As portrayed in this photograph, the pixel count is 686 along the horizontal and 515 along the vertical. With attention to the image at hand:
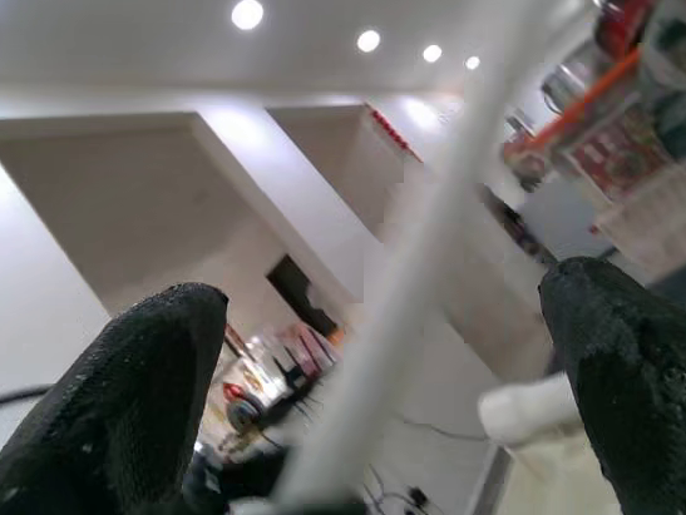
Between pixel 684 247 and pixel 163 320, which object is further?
pixel 684 247

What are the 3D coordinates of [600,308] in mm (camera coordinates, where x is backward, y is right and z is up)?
(-79, 40, -8)

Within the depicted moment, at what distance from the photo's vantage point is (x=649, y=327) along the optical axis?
0.225ft

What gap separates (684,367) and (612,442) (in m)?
0.020

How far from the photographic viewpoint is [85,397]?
0.209ft

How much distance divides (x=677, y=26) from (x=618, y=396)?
1118 mm

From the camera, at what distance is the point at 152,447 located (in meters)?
0.071

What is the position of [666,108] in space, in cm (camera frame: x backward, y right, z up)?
(-97.5, 63.1, 29.1)

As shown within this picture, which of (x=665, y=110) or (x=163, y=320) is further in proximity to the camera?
(x=665, y=110)

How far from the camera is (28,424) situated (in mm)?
64

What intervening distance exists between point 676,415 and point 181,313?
0.229ft

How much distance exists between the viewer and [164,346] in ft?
0.249

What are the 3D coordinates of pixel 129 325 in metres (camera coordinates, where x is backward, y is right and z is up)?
(-0.076, -0.032, -0.010)

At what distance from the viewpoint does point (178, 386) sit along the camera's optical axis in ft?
0.258

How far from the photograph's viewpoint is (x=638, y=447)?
70 millimetres

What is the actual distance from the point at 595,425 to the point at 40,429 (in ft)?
0.260

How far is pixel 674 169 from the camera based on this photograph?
87.7 cm

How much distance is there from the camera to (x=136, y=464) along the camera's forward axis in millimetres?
68

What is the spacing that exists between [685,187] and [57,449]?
104.5 centimetres

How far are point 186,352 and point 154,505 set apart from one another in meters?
0.022
